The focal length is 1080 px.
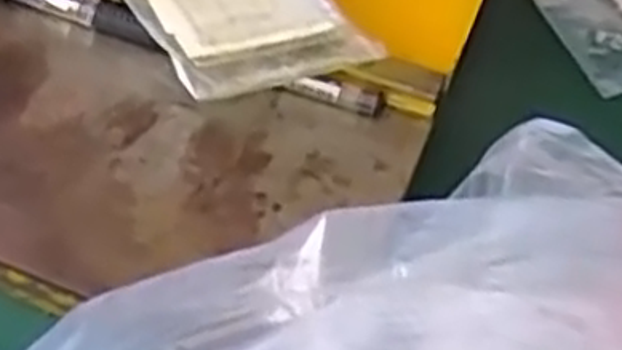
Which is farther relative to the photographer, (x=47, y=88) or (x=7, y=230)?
(x=47, y=88)

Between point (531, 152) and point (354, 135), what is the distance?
0.203 ft

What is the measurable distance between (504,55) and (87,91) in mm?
182

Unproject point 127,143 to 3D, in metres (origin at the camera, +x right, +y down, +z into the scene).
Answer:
(-0.065, -0.011, 0.374)

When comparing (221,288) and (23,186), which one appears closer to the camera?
(221,288)

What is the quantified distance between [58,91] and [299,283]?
0.457 feet

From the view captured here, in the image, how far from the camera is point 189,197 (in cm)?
36.2

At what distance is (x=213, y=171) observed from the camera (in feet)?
1.213

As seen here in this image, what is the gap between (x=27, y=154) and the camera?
368mm

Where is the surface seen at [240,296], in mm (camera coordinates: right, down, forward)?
(-19, 32, 290)

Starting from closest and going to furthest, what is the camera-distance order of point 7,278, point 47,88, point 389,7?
point 7,278 < point 47,88 < point 389,7

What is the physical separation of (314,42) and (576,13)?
11.3 centimetres

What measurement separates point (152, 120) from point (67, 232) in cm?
5.5

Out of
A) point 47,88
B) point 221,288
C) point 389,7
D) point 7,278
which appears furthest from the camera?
point 389,7

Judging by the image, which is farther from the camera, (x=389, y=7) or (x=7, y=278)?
(x=389, y=7)

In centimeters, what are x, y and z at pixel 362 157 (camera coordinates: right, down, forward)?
(1.8, -0.6, 38.3)

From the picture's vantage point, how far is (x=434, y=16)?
1.410 feet

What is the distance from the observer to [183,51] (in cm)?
37.0

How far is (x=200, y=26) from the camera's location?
0.380 m

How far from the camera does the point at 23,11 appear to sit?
41.4cm

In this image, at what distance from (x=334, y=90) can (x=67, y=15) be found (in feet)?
0.355

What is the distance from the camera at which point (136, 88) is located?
0.395 metres

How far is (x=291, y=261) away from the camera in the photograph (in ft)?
0.972
